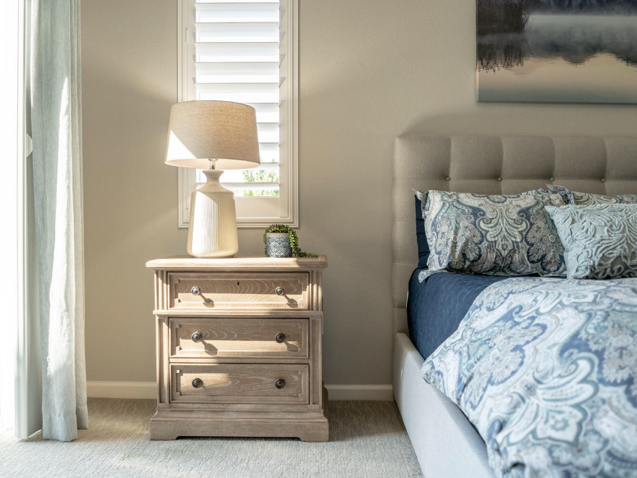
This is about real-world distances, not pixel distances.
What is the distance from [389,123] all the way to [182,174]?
106 centimetres

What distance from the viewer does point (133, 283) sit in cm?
254

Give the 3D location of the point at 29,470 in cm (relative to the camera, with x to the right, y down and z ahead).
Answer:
(-100, 80, 173)

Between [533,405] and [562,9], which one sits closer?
[533,405]

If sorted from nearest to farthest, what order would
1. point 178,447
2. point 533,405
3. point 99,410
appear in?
point 533,405 → point 178,447 → point 99,410

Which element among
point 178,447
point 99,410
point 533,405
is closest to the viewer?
point 533,405

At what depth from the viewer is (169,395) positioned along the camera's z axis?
2034 millimetres

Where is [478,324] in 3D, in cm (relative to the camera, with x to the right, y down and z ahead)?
(37, 20, 119)

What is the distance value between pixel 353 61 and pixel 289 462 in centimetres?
184

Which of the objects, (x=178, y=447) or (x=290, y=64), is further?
(x=290, y=64)

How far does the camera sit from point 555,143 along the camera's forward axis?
2427 millimetres

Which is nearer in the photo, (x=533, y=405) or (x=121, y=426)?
(x=533, y=405)

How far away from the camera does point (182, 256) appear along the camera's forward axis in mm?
2274

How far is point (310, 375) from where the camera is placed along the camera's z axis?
2.03 m

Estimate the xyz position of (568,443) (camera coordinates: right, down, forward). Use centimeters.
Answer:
(38, 31, 76)

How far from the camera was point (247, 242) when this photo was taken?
252 centimetres

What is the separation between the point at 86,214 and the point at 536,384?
229 cm

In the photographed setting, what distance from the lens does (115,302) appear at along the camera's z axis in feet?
8.34

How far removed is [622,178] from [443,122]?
89cm

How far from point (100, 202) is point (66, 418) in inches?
41.4

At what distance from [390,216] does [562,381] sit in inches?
68.2

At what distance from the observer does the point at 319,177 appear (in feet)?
8.26

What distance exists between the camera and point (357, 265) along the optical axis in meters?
2.53
